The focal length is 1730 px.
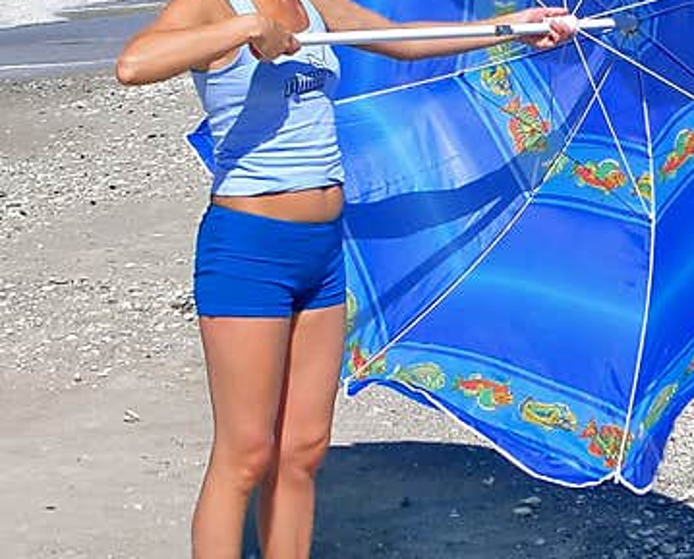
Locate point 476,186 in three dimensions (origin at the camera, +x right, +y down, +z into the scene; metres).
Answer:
(0.39, -0.28, 5.24)

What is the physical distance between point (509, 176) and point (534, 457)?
0.87m

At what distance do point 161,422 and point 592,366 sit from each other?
239cm

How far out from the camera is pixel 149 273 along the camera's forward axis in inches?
355

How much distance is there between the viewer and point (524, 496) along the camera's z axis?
6130mm

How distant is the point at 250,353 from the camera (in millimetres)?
4443

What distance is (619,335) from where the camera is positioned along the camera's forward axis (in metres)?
4.99

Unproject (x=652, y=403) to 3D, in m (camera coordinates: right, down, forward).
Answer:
(0.86, 0.35, 4.86)

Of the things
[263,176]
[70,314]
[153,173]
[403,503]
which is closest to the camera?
[263,176]

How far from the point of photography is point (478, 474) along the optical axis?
6322 mm

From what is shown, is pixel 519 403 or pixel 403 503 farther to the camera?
pixel 403 503

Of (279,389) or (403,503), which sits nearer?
(279,389)

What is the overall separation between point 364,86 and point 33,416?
2452 mm

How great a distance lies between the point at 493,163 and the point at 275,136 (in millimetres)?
1077

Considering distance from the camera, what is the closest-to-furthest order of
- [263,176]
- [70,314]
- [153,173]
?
[263,176], [70,314], [153,173]

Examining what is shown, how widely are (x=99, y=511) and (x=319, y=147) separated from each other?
2.11 metres

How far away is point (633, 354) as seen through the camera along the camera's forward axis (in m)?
4.95

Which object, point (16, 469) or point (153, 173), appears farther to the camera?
point (153, 173)

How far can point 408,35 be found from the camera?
14.8 feet

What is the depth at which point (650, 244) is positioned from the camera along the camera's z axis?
16.6 feet

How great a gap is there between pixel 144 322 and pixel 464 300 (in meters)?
3.24

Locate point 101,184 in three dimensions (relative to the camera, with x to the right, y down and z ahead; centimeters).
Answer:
(-161, -62, 1144)

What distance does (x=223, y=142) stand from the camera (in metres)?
4.41
